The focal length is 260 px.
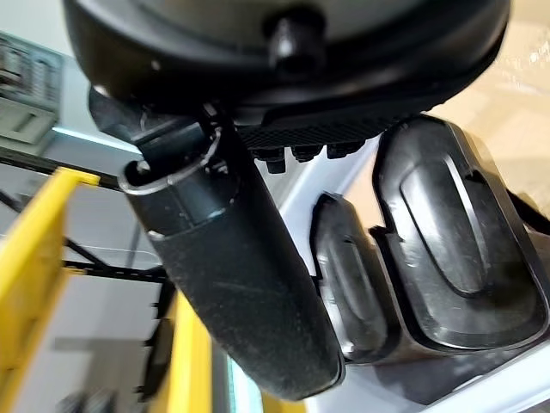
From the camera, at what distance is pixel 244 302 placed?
0.068m

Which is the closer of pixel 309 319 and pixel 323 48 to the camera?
pixel 323 48

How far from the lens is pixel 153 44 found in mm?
45

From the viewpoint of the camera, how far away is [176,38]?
4.4 centimetres

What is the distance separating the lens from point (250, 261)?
0.208ft

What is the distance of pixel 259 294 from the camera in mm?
67

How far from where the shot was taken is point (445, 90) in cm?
5.6

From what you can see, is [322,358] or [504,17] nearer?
[504,17]

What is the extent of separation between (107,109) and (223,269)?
1.71 inches

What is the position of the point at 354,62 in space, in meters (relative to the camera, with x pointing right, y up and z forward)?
(0.015, 0.029, 0.049)

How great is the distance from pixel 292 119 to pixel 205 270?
42 mm

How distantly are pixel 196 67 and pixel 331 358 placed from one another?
0.090m

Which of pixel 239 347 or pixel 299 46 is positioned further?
pixel 239 347

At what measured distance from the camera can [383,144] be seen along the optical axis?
369mm

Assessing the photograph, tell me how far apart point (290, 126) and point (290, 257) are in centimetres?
3.5

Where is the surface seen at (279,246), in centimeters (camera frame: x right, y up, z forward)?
(0.2, -0.8, 6.7)

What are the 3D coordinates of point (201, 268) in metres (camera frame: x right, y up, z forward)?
(-0.018, -0.013, 0.063)

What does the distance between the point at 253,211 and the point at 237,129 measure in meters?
0.022

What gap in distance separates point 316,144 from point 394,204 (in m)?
0.277

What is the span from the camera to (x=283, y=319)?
72 mm

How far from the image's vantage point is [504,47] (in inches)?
11.57
